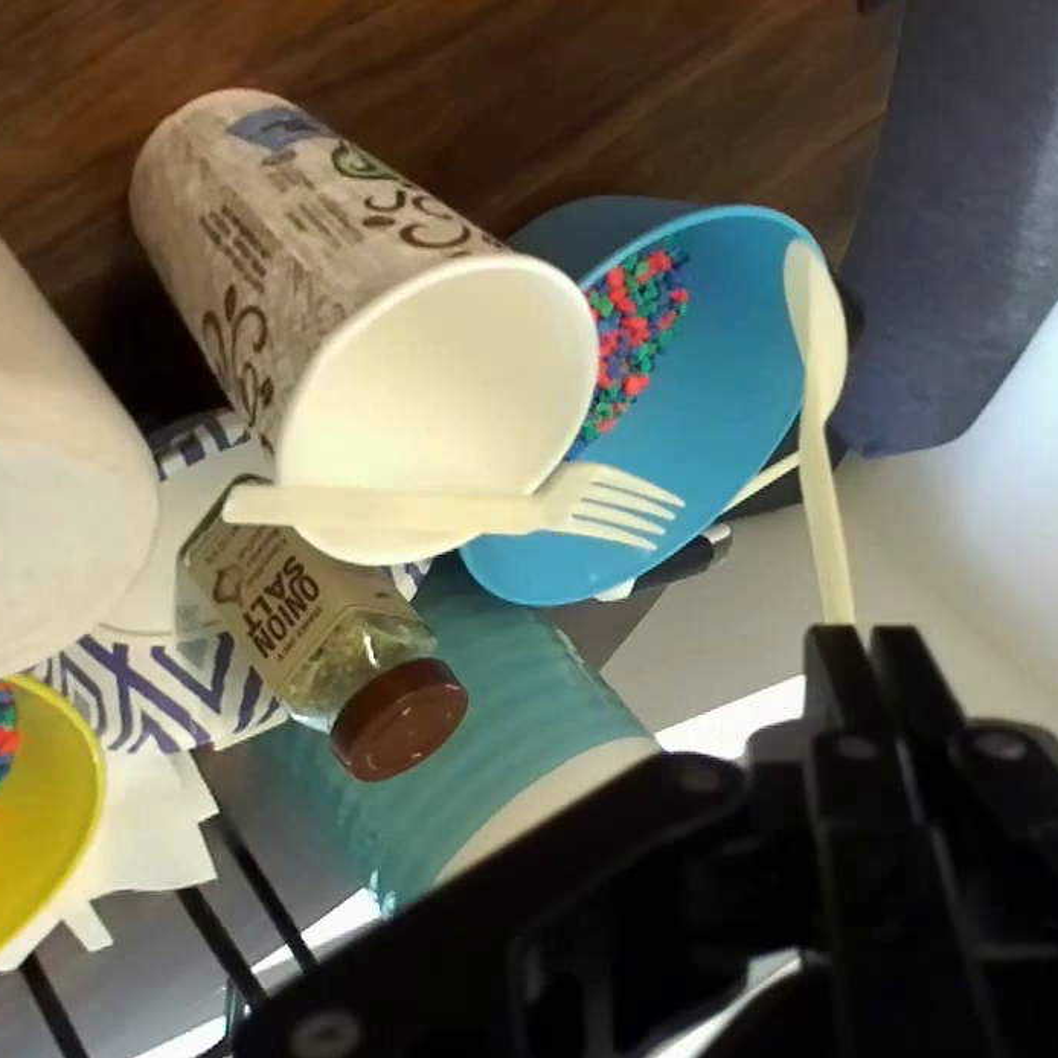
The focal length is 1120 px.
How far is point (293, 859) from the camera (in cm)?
60.0
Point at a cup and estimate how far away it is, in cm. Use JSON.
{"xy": [394, 337], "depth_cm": 24.4}
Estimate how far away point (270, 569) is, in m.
0.376
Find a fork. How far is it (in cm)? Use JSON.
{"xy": [590, 500], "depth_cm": 34.1}
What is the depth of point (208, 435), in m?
0.324
